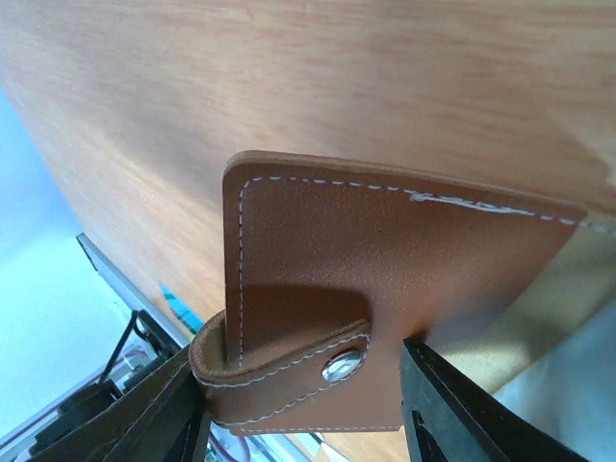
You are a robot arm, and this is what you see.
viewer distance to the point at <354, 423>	5 in.
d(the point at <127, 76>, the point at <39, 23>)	4 in.
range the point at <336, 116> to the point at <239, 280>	2 in.
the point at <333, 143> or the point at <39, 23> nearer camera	The point at <333, 143>.
